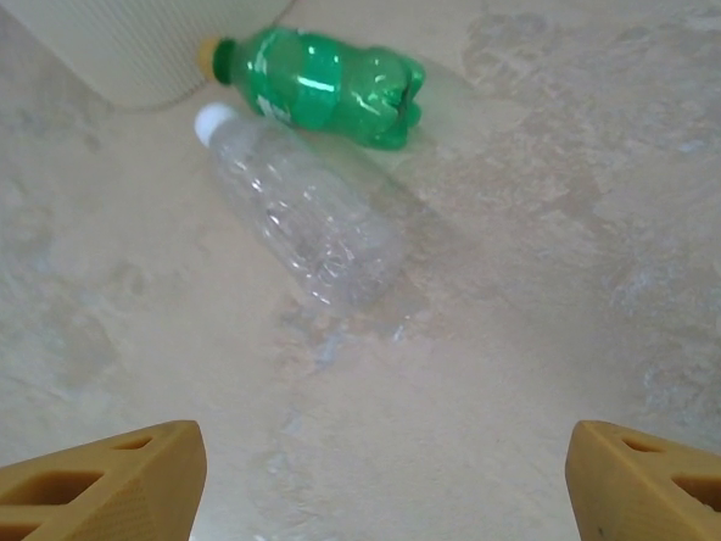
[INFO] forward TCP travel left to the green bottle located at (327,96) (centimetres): 24.8
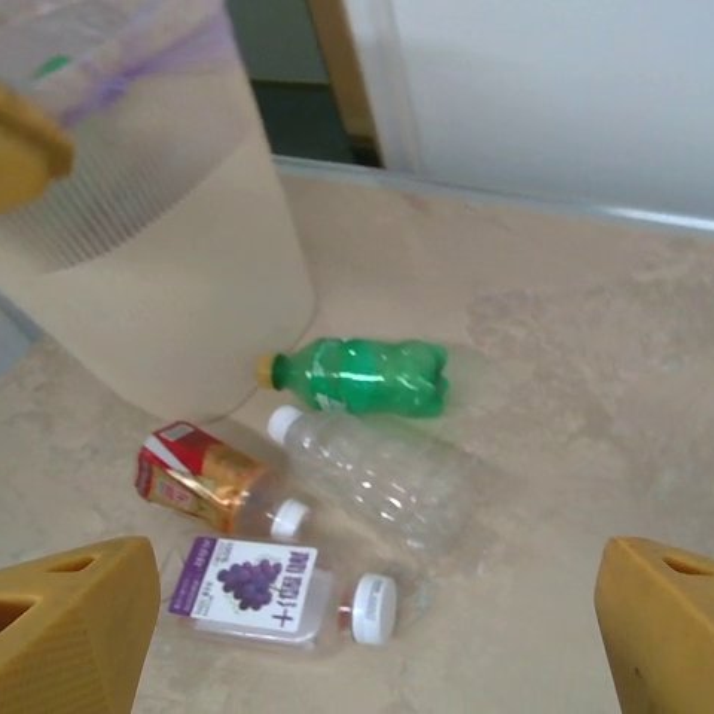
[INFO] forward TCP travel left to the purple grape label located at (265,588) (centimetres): 19.4
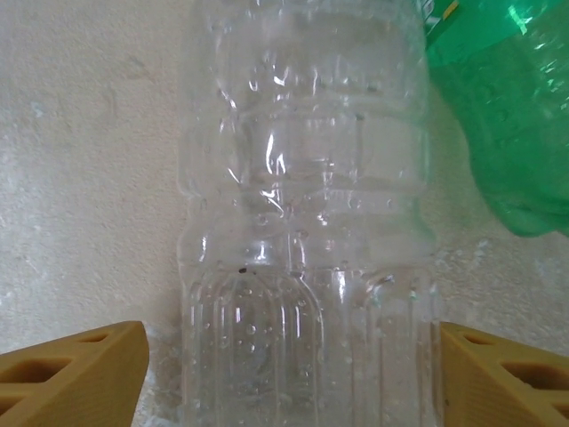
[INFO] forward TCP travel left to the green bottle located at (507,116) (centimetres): 3.5
